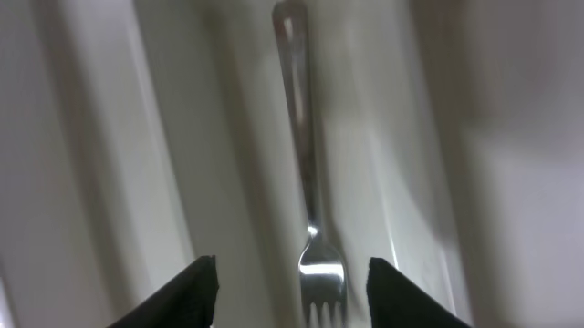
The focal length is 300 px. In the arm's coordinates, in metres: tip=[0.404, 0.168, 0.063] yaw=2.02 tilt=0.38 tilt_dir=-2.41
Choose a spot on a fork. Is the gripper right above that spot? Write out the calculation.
Fork: at (321, 267)
Going straight down, the gripper lands at: (303, 219)
Gap right in the image ≈ 0.011 m
Gap up in the image ≈ -0.024 m
Image right, in the arm's axes = (cos(yaw), sin(yaw)) = (cos(2.02), sin(2.02)) = (-0.434, 0.901)
Image up, in the arm's axes = (-sin(yaw), cos(yaw)) = (-0.901, -0.434)
Move = gap right · image right + gap up · image up = 0.011 · (-0.434, 0.901) + (-0.024) · (-0.901, -0.434) = (0.017, 0.020) m
Target = tip + move = (0.404, 0.168) + (0.017, 0.020) = (0.421, 0.188) m
Distance to move = √(0.017² + 0.020²) = 0.026 m
Lined up (within 0.02 m)? 0.026 ≥ 0.02, so no
